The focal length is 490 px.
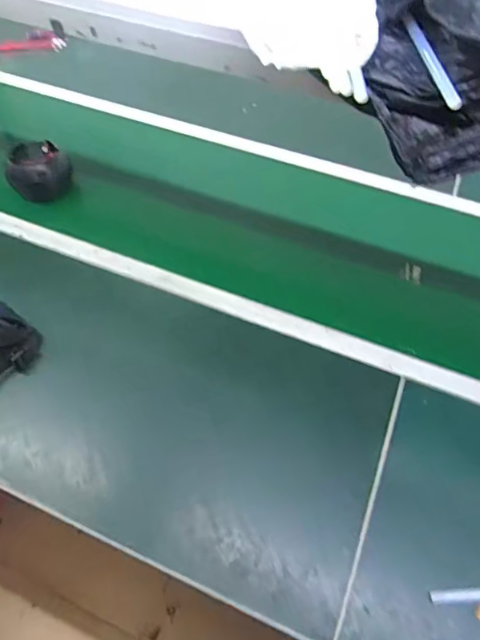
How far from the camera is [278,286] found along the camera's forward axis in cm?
129.2

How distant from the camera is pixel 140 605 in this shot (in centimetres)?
130.4

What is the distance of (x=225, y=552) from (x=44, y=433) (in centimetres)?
33.2

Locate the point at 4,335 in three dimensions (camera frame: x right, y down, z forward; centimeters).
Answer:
(-39.0, 2.2, 84.8)

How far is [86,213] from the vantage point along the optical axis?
1.194 meters

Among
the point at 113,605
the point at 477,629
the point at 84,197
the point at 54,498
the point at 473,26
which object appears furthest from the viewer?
the point at 113,605

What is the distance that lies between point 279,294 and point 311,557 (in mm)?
723

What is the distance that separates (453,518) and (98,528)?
0.493 meters

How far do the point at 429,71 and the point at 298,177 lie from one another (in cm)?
71.5

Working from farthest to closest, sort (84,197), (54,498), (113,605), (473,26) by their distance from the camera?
(113,605), (84,197), (54,498), (473,26)

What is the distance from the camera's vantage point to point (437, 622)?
0.644 meters

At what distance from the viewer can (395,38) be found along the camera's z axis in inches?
19.25

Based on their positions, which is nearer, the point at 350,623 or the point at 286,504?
the point at 350,623

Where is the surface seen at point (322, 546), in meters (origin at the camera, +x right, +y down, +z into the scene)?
(0.114, 0.306, 0.699)

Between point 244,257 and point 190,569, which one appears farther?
point 244,257

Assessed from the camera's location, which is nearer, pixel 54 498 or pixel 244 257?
pixel 54 498

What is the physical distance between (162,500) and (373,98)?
0.600 meters

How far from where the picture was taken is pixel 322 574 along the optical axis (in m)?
0.680

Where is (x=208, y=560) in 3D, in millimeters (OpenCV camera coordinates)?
(-39, 312, 684)

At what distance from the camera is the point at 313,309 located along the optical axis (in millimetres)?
1266

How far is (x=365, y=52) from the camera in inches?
18.00

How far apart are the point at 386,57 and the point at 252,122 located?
0.826 metres

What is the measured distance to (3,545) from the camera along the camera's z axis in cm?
134.6
